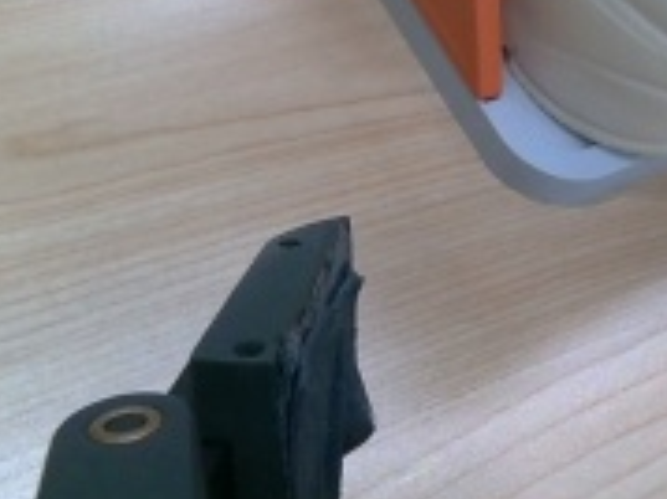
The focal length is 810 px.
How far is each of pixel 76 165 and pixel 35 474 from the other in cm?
6.9

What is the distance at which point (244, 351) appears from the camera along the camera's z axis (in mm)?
77

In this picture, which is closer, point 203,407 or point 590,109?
point 203,407

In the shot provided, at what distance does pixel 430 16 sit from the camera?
0.21 meters

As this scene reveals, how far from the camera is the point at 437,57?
0.21 meters

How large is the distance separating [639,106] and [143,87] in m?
0.12

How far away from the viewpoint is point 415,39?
22.1 centimetres

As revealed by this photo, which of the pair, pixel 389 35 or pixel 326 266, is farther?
pixel 389 35

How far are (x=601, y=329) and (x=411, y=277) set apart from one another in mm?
49

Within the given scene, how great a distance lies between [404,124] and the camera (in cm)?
21.2

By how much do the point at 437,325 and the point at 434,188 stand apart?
0.123 feet

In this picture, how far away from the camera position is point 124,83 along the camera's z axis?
0.672 feet

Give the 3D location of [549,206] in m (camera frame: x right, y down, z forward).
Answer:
(0.057, -0.011, 0.207)

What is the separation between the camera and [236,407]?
0.248ft

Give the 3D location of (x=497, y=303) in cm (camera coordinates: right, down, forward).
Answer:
(4.0, 1.3, 19.2)

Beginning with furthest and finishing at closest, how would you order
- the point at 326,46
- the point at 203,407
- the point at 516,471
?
the point at 326,46, the point at 516,471, the point at 203,407

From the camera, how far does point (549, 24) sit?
0.628 ft
